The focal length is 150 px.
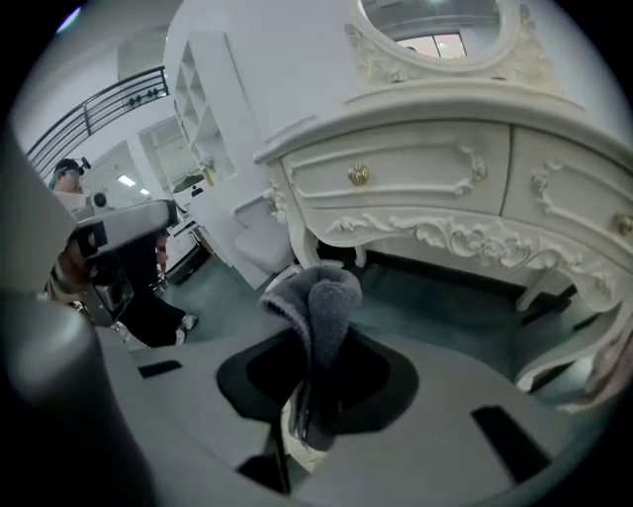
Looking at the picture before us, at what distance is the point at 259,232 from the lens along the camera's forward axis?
2.551 ft

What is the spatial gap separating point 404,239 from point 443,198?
603 mm

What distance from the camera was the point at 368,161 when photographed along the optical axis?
19.0 cm

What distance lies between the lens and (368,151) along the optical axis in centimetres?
18.0

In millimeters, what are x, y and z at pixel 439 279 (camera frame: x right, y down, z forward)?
(660, 169, 677)

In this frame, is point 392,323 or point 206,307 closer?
point 392,323

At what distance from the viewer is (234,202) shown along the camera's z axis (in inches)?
33.06

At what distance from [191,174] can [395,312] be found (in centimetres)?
304.6

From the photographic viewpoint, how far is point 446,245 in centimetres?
19.5

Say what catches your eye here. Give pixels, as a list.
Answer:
- cloth [317, 298]

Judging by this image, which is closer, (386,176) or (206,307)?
(386,176)

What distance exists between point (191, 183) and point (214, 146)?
3.902ft

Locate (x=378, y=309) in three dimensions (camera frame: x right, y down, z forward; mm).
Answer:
(307, 314, 712)

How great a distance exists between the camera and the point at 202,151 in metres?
1.084

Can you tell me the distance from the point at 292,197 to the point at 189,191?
256.8 centimetres

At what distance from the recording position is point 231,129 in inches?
27.21

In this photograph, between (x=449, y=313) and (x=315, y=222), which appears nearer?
(x=315, y=222)

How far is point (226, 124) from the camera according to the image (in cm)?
65.5
